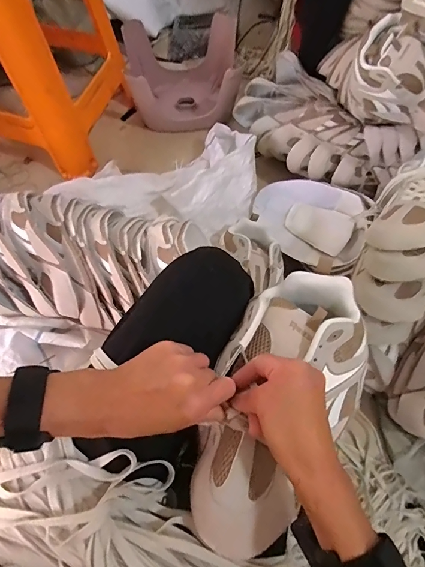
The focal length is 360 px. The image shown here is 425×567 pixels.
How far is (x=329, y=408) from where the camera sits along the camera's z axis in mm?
346

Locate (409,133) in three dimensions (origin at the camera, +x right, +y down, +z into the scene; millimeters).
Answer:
(416, -317, 757)

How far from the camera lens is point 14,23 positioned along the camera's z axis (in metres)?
0.655

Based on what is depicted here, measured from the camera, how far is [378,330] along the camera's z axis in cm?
58.8

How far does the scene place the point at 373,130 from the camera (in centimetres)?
77.3

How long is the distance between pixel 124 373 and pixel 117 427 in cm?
4.0

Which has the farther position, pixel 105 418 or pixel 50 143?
pixel 50 143

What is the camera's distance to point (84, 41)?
1133 mm

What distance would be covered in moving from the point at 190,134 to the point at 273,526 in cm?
96.2

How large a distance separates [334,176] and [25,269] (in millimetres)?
634

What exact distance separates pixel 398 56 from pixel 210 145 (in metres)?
0.424

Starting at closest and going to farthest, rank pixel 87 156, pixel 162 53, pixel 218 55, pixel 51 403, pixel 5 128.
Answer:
pixel 51 403 → pixel 5 128 → pixel 87 156 → pixel 218 55 → pixel 162 53

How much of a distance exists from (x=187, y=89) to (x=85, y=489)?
1.100 meters

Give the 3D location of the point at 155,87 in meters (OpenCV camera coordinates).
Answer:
(-0.170, -0.583, 1.066)

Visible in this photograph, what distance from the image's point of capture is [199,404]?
0.892ft

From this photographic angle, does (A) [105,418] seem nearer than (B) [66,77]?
Yes

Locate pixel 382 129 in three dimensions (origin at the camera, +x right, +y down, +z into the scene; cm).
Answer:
(36.4, -33.1, 76.7)

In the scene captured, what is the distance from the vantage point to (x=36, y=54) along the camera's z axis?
27.98 inches

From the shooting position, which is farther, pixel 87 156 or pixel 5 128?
pixel 87 156

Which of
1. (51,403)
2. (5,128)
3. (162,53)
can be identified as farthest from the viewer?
(162,53)

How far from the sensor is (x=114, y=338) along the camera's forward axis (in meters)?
0.362

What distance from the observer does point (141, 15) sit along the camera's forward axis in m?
1.138

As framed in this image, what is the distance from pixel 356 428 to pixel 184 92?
1.013 metres
